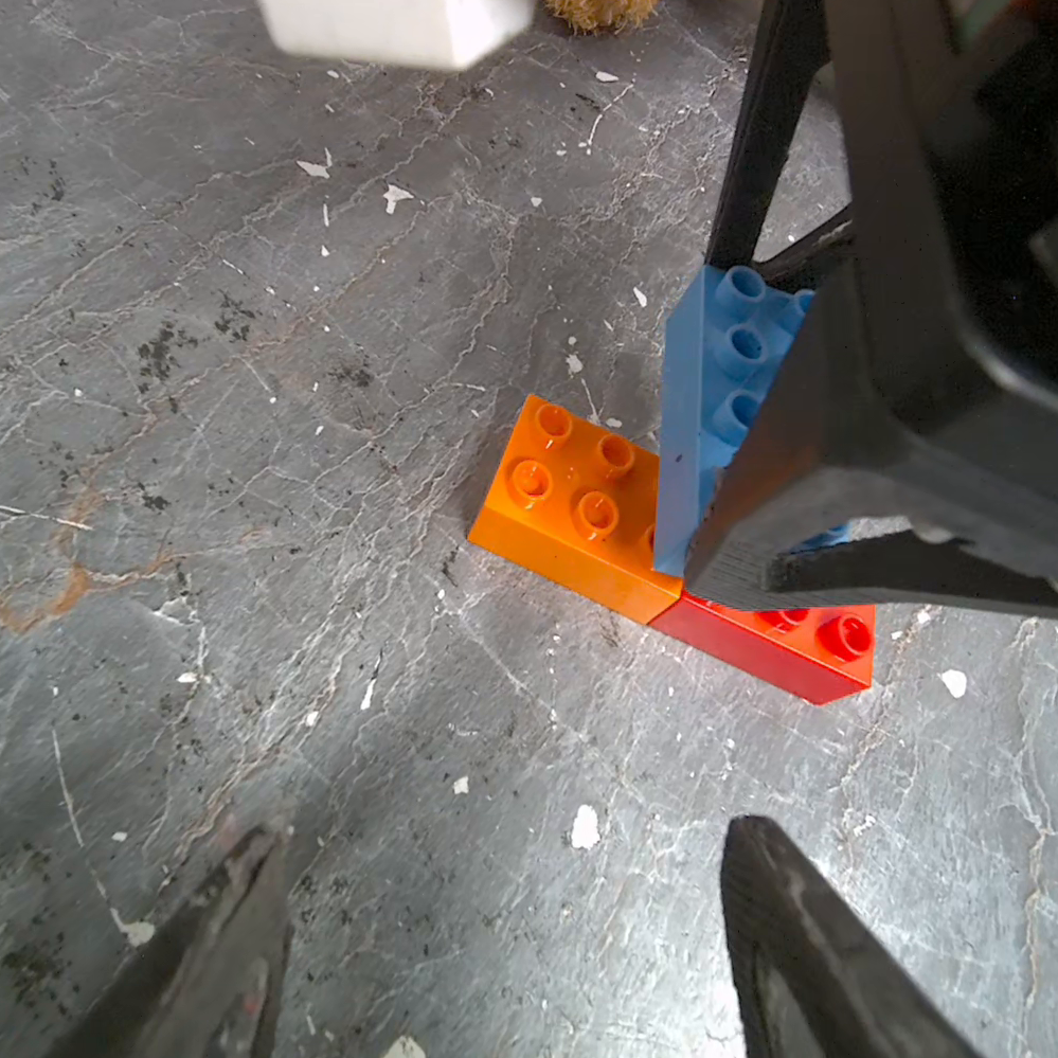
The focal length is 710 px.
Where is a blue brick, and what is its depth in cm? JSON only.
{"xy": [729, 333], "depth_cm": 14.9}
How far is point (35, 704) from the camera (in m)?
0.13
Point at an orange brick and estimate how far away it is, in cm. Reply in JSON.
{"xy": [566, 518], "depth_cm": 16.0}
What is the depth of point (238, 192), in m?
0.20
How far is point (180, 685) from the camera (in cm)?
14.2
